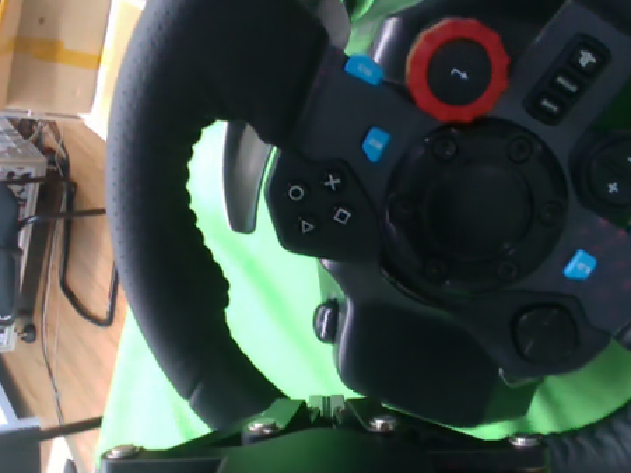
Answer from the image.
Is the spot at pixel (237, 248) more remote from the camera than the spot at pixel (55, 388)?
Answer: No.
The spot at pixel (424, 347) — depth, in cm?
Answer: 26
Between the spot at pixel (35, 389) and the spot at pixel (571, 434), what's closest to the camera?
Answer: spot at pixel (571, 434)
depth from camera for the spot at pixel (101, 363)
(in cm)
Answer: 301
